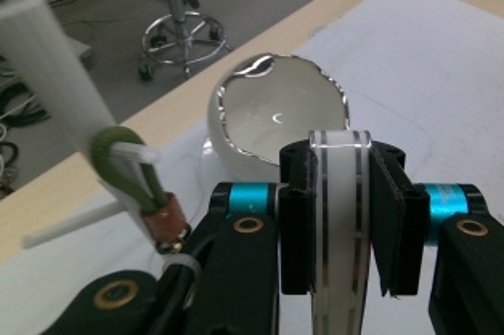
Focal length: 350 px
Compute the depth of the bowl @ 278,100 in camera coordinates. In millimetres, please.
375 mm.
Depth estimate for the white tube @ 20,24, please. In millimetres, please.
110 mm.
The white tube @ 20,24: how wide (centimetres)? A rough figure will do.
2 cm.
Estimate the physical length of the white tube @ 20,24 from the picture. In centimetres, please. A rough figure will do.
6 cm.
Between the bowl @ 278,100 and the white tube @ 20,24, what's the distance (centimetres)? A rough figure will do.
27 cm.
